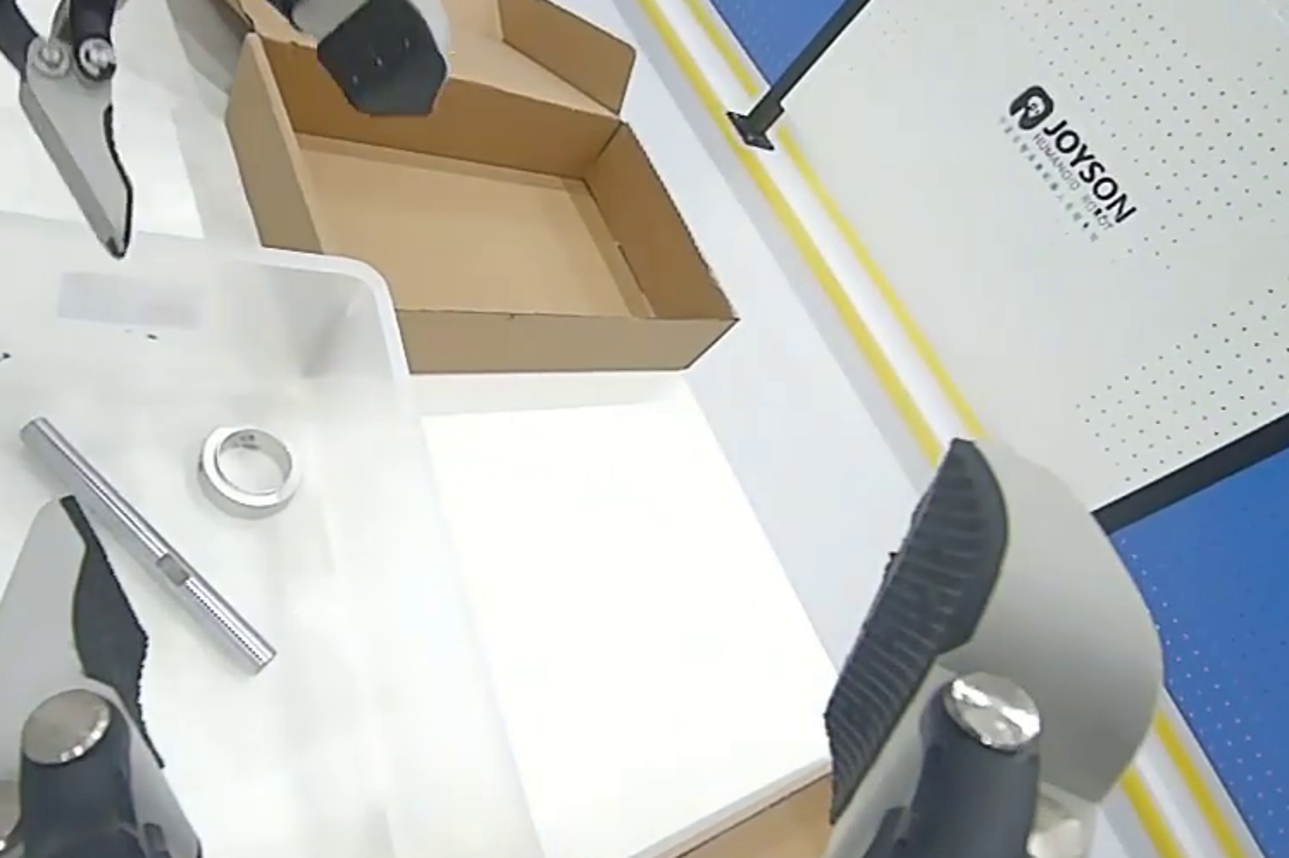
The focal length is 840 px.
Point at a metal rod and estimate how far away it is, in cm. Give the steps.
Location: (40, 438)
Edges: (25, 425), (265, 665)
Apparent size = sqrt((265 - 25)^2 + (665 - 425)^2) = 339 px
Physical size: about 14.6 cm
Distance = focal length * physical size / apparent size = 840 * 14.6 / 339 = 36.2 cm
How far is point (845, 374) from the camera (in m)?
1.919
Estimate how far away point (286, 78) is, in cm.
54.6
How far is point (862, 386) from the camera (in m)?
1.930
